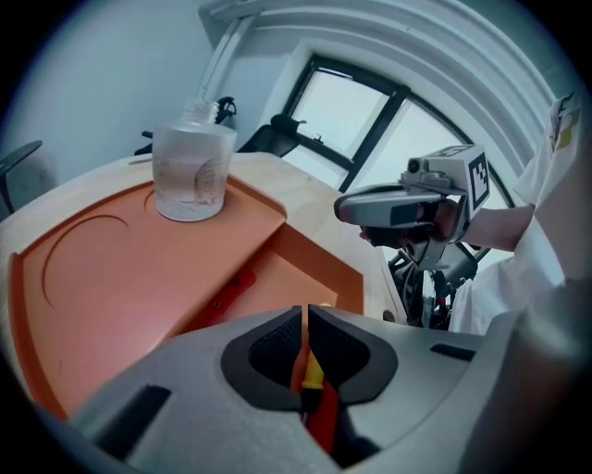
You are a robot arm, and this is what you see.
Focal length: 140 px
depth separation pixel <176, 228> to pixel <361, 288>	67 millimetres
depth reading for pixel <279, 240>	187 millimetres
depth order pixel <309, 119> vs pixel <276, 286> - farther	pixel <309, 119>
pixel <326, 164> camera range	1252 millimetres
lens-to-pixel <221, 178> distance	99 millimetres
